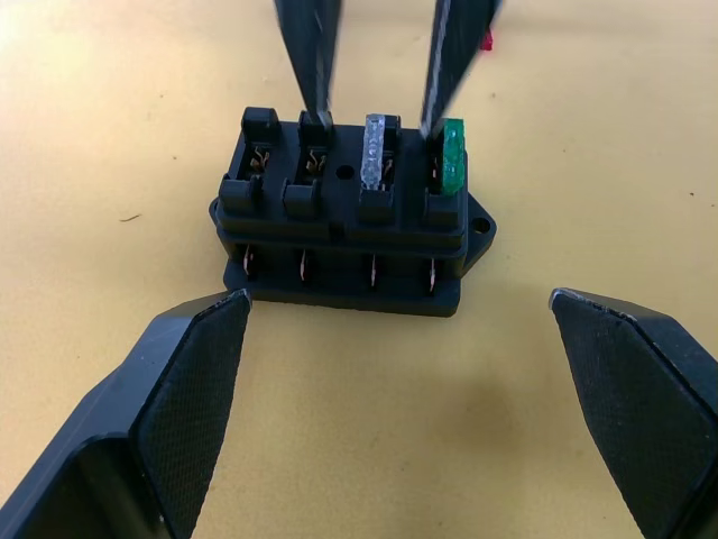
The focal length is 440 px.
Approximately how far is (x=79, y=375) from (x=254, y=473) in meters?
0.055

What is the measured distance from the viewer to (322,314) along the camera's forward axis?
125 millimetres

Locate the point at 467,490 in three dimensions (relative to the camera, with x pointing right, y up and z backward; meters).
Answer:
(0.025, -0.053, -0.102)

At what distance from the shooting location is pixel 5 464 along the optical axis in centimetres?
10.9

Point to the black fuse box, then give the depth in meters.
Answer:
(353, 230), 0.106 meters

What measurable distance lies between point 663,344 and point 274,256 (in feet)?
0.286

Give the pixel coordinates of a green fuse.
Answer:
[451, 157]

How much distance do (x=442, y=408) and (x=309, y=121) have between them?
0.081m

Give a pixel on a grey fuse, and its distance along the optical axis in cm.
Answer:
[378,152], 10.6 cm

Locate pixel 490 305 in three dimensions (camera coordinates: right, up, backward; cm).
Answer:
(3.7, -1.1, -12.4)

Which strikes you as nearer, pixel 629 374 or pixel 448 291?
pixel 629 374

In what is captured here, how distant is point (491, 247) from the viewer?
131mm

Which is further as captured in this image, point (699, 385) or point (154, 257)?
point (154, 257)

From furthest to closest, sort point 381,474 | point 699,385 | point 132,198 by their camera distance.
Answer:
point 132,198
point 381,474
point 699,385

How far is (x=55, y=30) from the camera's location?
0.193m

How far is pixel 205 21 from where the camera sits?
190mm

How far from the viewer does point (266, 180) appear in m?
0.114

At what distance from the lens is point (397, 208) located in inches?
4.24

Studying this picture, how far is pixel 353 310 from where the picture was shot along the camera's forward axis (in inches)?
4.91

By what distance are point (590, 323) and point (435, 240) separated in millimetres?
38
